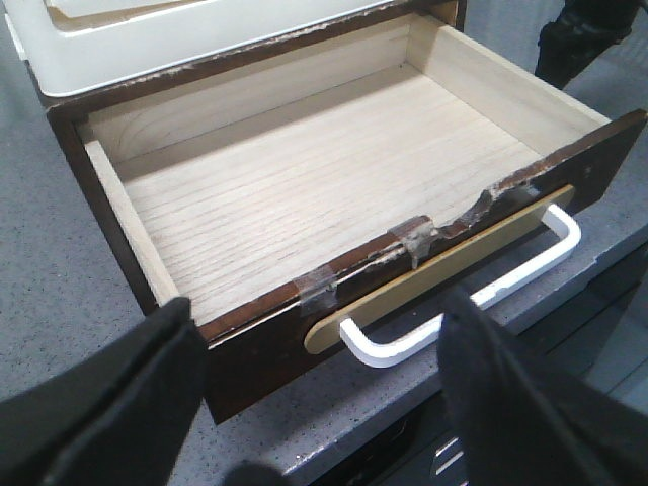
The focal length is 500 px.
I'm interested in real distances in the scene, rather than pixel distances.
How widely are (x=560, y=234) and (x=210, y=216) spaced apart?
9.27 inches

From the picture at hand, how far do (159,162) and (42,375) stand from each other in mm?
201

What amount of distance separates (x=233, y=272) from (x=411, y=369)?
0.167m

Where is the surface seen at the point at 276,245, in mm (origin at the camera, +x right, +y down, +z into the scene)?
(-33, 17, 341)

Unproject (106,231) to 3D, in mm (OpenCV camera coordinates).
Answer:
(-163, 8, 373)

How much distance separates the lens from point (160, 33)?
0.318 metres

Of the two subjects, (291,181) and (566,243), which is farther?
(291,181)

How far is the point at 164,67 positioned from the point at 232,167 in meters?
0.093

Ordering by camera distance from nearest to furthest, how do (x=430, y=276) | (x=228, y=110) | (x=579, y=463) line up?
(x=579, y=463) < (x=430, y=276) < (x=228, y=110)

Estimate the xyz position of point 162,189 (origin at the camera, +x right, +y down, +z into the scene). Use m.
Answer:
(-0.123, -0.023, 0.376)

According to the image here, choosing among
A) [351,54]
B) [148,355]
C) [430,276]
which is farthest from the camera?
[351,54]

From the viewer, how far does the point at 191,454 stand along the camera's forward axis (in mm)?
355

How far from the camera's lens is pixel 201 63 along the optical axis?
0.338 metres

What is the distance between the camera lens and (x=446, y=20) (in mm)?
447

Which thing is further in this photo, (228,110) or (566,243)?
(228,110)

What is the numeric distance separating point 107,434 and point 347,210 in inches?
11.69

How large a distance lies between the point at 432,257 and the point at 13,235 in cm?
47.7

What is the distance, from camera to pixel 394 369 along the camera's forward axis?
0.395 m

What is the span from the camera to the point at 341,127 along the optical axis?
429 mm

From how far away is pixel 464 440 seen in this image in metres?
0.102

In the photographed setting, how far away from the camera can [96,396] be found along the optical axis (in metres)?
0.073

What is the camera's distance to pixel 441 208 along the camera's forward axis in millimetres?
362

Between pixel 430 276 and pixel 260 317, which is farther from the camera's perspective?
pixel 430 276
